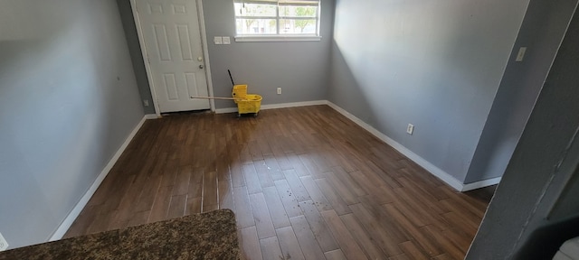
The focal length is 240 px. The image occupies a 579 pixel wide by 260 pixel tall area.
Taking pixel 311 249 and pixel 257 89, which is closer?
pixel 311 249

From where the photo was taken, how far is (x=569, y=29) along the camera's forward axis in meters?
0.54

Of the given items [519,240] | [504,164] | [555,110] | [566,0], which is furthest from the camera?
[504,164]

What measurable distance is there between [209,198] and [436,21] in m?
2.70

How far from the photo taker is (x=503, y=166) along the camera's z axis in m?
2.25

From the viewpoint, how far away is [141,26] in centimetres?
353

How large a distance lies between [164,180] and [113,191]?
1.39 feet

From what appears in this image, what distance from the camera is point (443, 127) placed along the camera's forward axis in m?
2.37

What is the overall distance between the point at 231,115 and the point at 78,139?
2.29 meters

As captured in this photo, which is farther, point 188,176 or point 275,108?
point 275,108

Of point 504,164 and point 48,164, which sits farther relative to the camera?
point 504,164

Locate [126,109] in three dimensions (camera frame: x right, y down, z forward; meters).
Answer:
(-2.20, -0.27, 3.22)

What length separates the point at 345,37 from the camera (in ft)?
13.0

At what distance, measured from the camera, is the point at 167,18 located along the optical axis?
360 centimetres

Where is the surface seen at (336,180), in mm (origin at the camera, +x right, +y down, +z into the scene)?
(476, 503, 2402)

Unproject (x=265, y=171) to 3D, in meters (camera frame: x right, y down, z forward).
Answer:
(-0.25, 0.45, 2.54)

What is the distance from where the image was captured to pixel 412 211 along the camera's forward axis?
1.99m

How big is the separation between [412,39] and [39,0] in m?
3.33

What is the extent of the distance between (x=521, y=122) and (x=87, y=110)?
390cm

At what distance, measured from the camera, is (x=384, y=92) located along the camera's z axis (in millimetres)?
3152

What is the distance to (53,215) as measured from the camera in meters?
1.71

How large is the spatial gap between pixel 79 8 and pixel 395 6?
3351 mm

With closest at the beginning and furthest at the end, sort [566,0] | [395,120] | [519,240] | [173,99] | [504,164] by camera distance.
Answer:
[519,240] < [566,0] < [504,164] < [395,120] < [173,99]
